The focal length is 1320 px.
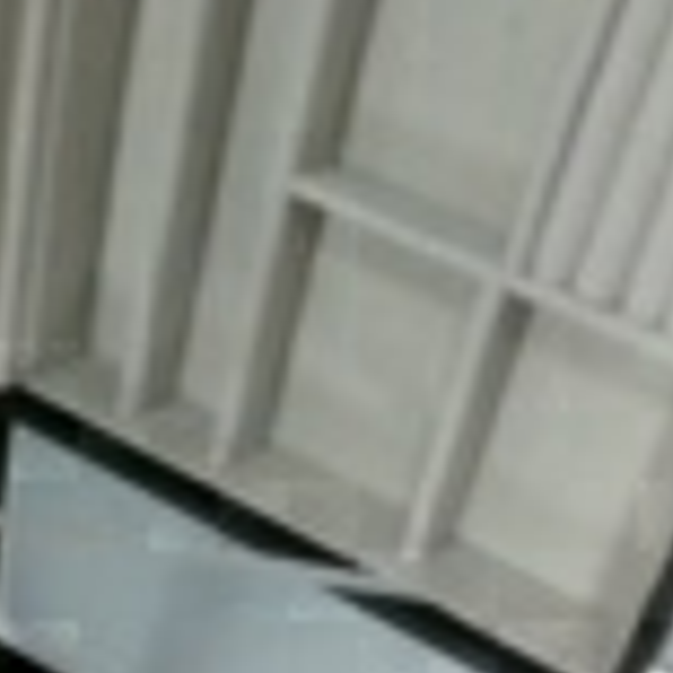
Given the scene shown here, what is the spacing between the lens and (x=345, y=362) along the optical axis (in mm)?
321

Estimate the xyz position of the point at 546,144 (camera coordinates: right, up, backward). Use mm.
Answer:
(41, 38, -262)

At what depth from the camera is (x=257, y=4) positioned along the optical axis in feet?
1.000

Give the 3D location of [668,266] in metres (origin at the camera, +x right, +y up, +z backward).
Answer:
(0.065, 0.014, -0.260)

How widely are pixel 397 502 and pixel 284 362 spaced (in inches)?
1.76

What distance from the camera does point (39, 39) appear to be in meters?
0.297

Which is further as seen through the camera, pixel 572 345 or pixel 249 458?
pixel 249 458

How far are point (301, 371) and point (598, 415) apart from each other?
0.077m

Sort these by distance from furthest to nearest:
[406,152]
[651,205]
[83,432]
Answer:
1. [83,432]
2. [406,152]
3. [651,205]

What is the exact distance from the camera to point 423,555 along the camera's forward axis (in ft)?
1.014

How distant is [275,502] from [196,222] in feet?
0.230

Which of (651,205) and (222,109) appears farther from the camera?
(222,109)

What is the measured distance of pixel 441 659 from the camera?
448mm

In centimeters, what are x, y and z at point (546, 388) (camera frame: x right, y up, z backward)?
(4.7, -1.2, -29.7)

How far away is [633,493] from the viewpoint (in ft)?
0.964

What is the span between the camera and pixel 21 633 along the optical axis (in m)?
0.538

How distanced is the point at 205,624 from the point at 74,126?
0.233 metres

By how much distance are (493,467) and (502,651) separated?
0.044 meters

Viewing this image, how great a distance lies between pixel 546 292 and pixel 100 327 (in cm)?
13.6

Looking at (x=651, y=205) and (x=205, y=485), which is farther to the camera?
(x=205, y=485)

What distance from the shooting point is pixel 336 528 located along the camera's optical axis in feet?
1.027

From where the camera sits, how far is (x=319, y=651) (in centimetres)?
47.0

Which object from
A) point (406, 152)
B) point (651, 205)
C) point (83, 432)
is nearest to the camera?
point (651, 205)
